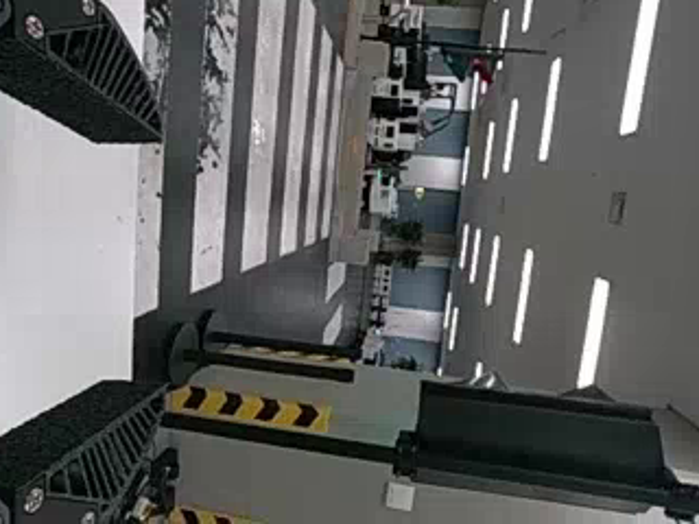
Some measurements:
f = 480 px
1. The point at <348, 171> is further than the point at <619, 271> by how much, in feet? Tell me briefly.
About 10.9 ft further away.
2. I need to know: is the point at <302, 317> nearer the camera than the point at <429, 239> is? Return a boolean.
True
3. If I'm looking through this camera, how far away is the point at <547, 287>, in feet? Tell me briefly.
Looks like 17.8 ft.
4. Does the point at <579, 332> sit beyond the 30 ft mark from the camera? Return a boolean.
False
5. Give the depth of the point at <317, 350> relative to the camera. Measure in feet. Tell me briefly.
8.7 ft from the camera.
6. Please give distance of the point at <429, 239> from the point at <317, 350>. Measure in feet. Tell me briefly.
About 39.1 ft.
